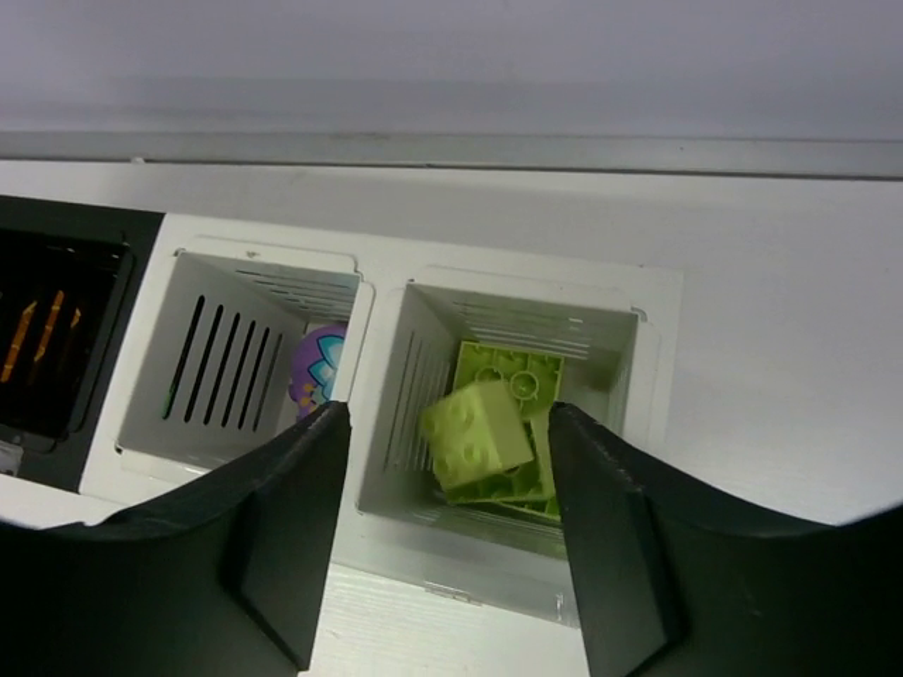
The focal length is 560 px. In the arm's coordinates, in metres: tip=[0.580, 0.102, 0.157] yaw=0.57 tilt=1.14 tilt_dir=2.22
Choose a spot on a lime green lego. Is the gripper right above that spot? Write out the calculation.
Lime green lego: at (474, 433)
Where the gripper would land: (474, 434)
Offset right in the image ≈ 0.000 m
Offset up in the image ≈ 0.000 m
Image right, in the arm's axes = (cos(yaw), sin(yaw)) = (cos(0.57), sin(0.57)) = (0.842, 0.540)
Image up, in the arm's axes = (-sin(yaw), cos(yaw)) = (-0.540, 0.842)
Move = offset right × image right + offset up × image up = 0.000 × (0.842, 0.540) + 0.000 × (-0.540, 0.842) = (0.000, 0.000) m
New position = tip + move = (0.580, 0.102) + (0.000, 0.000) = (0.580, 0.102) m
Distance to move = √(0.000² + 0.000²) = 0.000 m
Lined up (within 0.02 m)? 0.000 < 0.02, so yes
